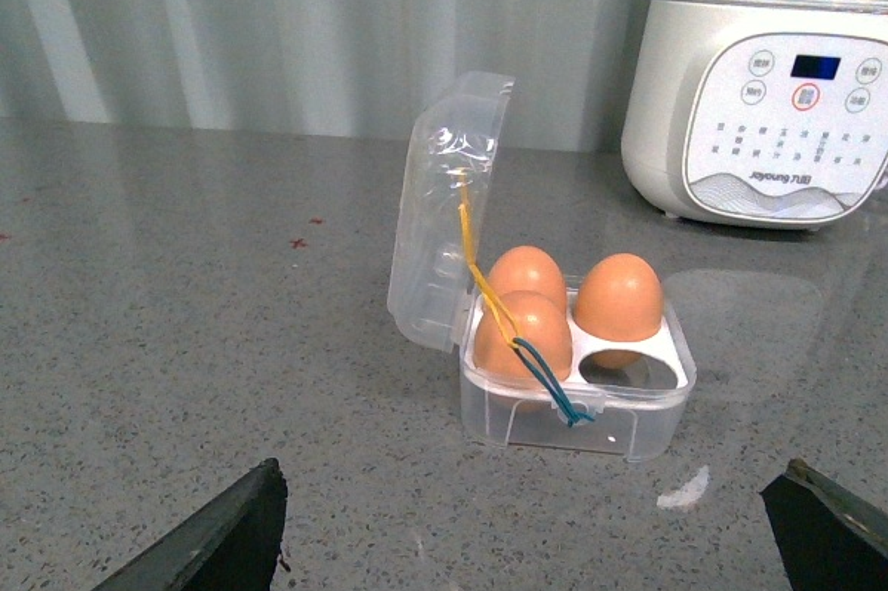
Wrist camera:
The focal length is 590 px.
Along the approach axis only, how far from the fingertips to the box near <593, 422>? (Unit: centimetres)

12cm

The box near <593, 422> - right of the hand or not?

yes

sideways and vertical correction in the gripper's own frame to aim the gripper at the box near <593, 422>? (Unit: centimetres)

right by 4cm, then down by 7cm

